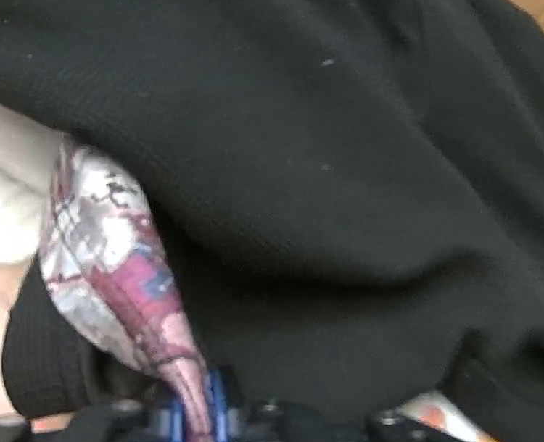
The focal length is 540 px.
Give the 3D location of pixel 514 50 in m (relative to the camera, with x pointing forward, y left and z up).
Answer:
(0.308, -0.159, 0.110)

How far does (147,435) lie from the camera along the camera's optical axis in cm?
8.9

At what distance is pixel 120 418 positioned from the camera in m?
0.09

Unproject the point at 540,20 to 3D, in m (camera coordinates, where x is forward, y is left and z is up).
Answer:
(0.580, -0.344, 0.252)

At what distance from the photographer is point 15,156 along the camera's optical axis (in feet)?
0.66

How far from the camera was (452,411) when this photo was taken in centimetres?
21.9

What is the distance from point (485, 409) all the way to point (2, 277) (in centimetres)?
21.1

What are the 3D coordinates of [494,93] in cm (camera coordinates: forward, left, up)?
(27.3, -12.4, 7.1)

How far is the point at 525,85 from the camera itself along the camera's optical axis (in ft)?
1.01

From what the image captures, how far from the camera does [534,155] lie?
27.8 cm

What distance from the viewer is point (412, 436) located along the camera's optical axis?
0.08 metres

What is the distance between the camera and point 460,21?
0.28 meters

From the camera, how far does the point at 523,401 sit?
216 mm
